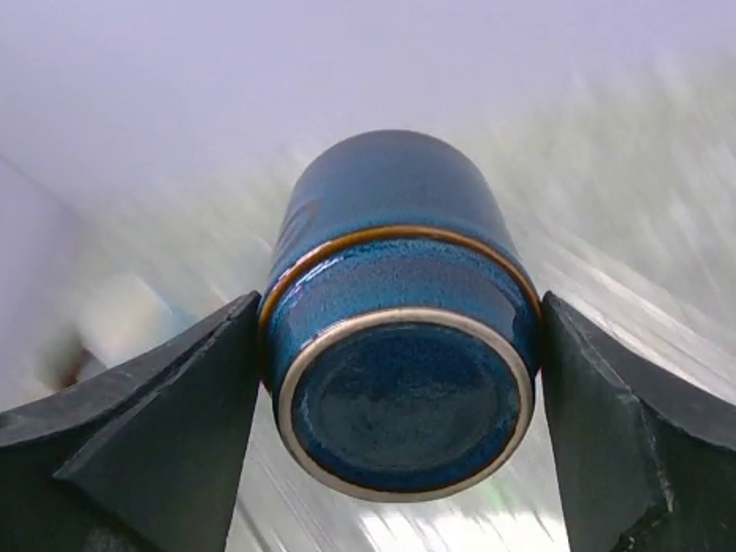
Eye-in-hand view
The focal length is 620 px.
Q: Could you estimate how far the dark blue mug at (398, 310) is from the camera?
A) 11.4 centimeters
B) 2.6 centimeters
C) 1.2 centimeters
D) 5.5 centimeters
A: A
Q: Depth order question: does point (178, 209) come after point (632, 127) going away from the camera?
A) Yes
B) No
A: A
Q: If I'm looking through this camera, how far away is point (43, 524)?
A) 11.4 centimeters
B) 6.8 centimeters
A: B
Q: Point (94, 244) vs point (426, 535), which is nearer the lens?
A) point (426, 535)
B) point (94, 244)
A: A
